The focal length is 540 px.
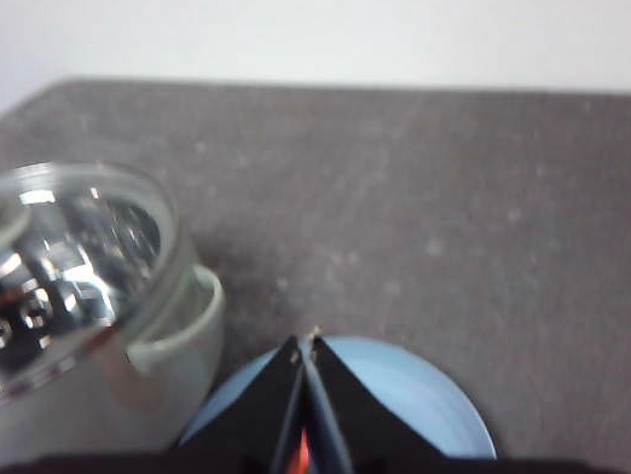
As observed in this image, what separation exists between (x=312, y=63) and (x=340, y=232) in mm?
379

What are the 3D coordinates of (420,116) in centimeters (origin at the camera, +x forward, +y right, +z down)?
(70.8, 13.5, -15.5)

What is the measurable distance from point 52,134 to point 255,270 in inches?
19.74

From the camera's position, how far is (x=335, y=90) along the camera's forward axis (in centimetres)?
81.2

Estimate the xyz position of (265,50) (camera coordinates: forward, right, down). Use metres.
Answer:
(0.839, -0.077, -0.286)

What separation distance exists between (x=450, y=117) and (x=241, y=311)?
386 millimetres

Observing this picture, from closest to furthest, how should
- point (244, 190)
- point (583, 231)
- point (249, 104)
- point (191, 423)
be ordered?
1. point (191, 423)
2. point (583, 231)
3. point (244, 190)
4. point (249, 104)

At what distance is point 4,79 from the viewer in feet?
3.591

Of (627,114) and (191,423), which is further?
(627,114)

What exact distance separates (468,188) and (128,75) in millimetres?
680

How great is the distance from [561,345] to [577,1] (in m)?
0.441

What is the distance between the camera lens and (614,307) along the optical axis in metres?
0.427

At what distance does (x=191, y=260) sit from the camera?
357 mm

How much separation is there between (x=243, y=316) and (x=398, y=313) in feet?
0.441

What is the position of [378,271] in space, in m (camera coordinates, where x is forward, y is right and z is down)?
(0.498, 0.058, 0.032)

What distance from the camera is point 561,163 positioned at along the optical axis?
582mm

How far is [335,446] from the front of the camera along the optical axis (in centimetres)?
8.5

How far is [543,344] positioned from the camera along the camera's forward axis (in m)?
0.411

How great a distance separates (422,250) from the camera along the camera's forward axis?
51.0 cm

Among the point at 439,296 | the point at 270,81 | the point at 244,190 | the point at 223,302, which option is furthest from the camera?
the point at 270,81

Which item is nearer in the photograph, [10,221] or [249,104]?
[10,221]

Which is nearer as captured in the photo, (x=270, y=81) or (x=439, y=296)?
(x=439, y=296)

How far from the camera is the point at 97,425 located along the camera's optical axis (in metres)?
0.301
